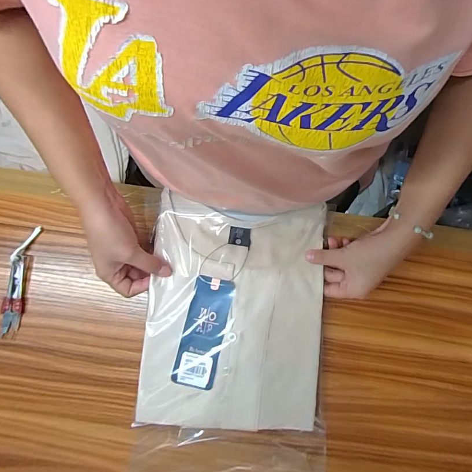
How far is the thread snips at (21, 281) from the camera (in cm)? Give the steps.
Endpoints: (34, 228), (9, 336)
True size: about 14.2 cm
Size in pixels = sqrt((34 - 9)^2 + (336 - 228)^2) = 111 px
Focal length: about 340 px
Depth = focal length * true size / size in pixels = 340 * 14.2 / 111 = 43.5 cm
